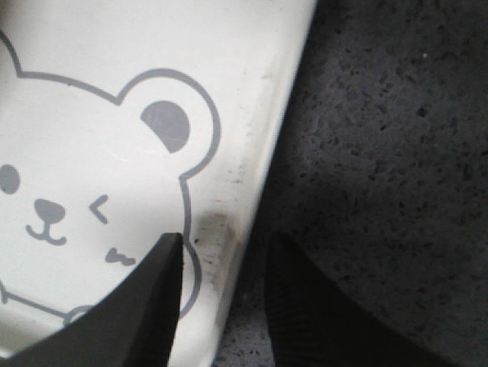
pointing at the bear: required horizontal and vertical move
=> 4.9 centimeters left and 1.9 centimeters up
How far does the hand need to go straight ahead to be even with the bear?
=> about 2.6 centimeters
